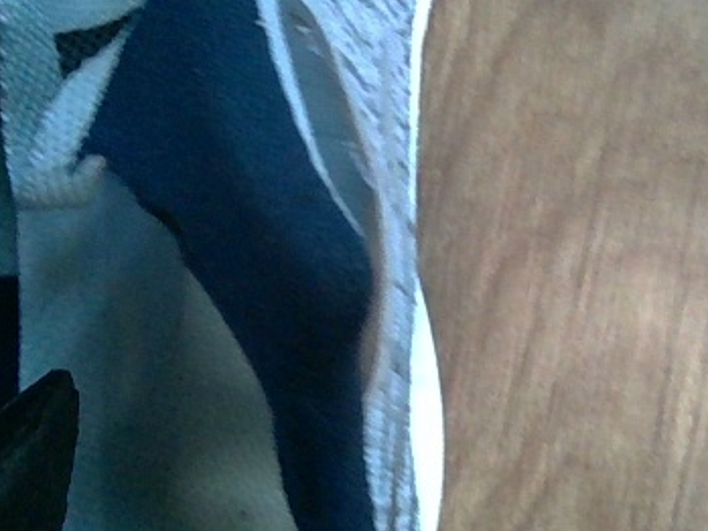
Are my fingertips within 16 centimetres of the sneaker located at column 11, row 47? Yep
